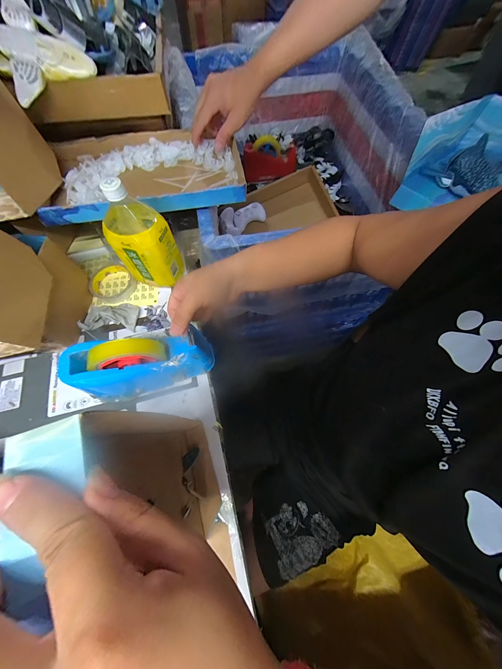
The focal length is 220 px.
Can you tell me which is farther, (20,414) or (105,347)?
(20,414)

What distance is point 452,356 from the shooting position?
17.9cm

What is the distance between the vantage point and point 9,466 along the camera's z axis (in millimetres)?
105

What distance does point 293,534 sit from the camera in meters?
0.440

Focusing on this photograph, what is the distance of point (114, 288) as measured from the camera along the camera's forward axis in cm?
48.0

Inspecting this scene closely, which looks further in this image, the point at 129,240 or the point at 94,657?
the point at 129,240

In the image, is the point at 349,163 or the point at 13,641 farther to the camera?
the point at 349,163

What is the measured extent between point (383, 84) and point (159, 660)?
3.618 ft

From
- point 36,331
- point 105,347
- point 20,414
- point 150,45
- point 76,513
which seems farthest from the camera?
point 150,45

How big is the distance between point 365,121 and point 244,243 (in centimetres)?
71.0

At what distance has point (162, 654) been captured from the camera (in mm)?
65

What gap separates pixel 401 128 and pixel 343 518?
998 mm

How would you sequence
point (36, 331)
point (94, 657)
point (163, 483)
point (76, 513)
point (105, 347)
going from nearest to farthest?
point (94, 657)
point (76, 513)
point (163, 483)
point (105, 347)
point (36, 331)

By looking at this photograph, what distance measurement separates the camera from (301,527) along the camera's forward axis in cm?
44.3

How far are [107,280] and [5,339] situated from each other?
23.5cm

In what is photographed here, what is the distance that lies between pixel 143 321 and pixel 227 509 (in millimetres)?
363

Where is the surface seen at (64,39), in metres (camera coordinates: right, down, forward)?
(-0.308, -0.487, 0.365)

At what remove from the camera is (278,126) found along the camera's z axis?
2.991ft

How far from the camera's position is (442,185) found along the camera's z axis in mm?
432

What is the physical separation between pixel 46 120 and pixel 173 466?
66.0 cm

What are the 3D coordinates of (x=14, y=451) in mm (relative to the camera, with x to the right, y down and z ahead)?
(-116, 57, 108)

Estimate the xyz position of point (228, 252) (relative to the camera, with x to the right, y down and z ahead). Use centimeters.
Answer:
(-4.2, -15.2, 40.9)

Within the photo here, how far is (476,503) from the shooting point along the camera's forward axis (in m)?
0.181
